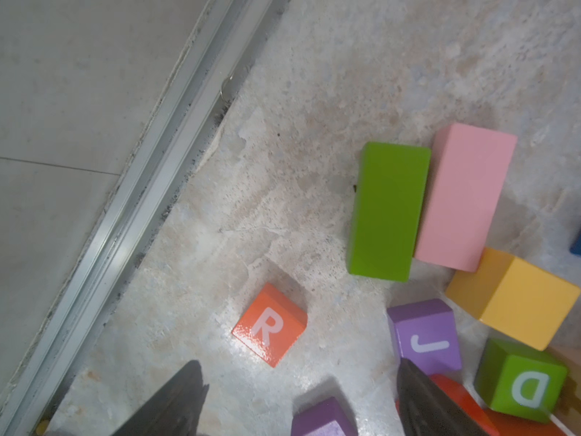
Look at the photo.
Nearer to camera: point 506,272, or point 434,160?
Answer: point 506,272
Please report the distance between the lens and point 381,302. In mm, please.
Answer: 131 millimeters
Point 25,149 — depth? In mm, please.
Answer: 133 millimeters
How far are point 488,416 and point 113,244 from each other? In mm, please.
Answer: 236 millimeters
